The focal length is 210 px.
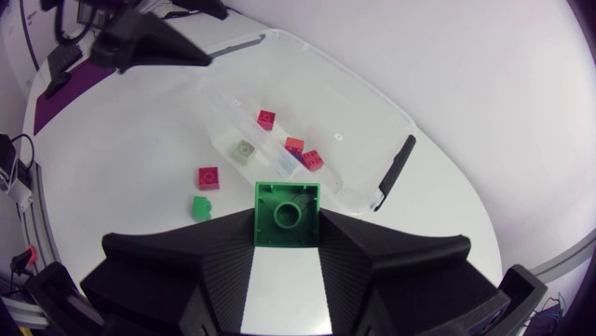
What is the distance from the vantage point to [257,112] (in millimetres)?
434

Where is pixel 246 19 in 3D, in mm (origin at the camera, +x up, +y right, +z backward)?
(564, -177, -722)

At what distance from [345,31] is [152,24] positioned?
22.99 inches

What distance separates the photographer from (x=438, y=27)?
354mm

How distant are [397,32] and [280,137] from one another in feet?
1.401

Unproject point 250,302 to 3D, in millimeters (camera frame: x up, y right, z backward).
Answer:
(-204, -54, -243)

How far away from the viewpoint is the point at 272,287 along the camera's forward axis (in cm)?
26.3

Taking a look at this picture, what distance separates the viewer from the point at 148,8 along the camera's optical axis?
2.349 ft

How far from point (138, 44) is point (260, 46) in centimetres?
23.2

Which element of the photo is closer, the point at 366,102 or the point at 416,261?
the point at 416,261

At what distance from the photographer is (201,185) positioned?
0.304 meters

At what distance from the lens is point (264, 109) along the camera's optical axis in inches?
16.99

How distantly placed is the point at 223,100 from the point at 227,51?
130 millimetres

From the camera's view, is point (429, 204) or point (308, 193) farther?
point (429, 204)

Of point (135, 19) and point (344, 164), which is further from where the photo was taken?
point (344, 164)

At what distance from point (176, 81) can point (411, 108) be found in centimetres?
65.2

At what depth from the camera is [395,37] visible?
45.6 centimetres

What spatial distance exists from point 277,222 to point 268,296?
0.234 m

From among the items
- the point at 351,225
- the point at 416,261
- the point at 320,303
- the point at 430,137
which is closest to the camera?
the point at 416,261

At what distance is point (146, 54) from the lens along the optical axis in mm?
128

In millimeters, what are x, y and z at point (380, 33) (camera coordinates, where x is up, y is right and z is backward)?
(344, 252, -477)

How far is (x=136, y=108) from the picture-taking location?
14.79 inches

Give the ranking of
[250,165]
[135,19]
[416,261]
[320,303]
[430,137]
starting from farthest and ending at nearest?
[430,137] > [250,165] > [320,303] > [135,19] > [416,261]
